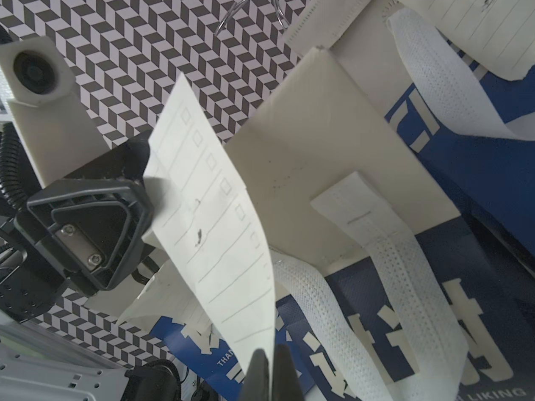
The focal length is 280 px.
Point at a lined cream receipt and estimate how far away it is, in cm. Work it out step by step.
Location: (207, 228)
Edges: (155, 128), (273, 343)
Span in pixels = sqrt((273 - 155)^2 + (343 - 128)^2) = 245 px
True span: about 9.4 cm
Depth = focal length * true span / span in pixels = 280 * 9.4 / 245 = 10.7 cm
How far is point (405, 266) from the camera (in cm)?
12.7
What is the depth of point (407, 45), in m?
0.167
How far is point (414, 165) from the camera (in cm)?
10.7
